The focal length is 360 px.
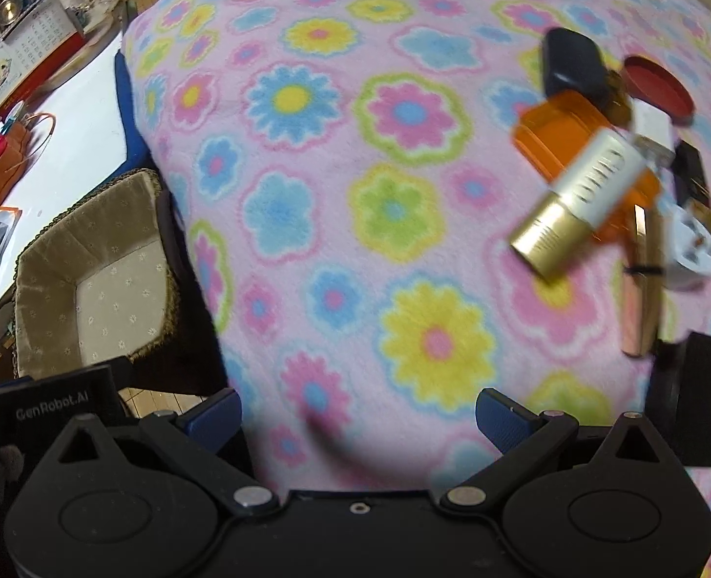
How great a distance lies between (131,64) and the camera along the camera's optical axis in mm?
364

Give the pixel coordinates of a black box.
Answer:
(694,400)

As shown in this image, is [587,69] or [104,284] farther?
[104,284]

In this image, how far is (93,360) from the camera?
33.9cm

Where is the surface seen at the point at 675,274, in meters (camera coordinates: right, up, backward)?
(0.166, 0.010, -0.136)

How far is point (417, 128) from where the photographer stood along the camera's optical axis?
20.0 cm

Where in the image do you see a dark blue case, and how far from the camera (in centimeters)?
(571, 64), 17.5 centimeters

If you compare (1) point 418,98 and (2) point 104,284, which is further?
(2) point 104,284

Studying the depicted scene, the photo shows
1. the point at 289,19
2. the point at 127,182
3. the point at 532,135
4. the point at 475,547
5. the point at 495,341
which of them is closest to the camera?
the point at 475,547

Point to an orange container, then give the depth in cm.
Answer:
(558,131), 18.4 cm

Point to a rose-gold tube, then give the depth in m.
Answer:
(639,298), 0.136 m

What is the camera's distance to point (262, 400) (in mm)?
198

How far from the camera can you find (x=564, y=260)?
15.0 cm

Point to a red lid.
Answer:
[655,87]

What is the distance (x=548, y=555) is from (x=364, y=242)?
164 mm

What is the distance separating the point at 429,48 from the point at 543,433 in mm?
255

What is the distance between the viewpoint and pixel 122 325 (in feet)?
1.139

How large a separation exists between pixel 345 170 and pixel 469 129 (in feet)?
0.257

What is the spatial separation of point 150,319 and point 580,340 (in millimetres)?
381

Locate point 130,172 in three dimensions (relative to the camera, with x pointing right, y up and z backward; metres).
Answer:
(-0.222, 0.117, -0.298)

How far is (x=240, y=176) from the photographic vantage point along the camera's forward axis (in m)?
0.218

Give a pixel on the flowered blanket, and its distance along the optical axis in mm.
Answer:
[353, 199], 194 mm

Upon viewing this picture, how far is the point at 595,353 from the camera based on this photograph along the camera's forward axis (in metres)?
0.148
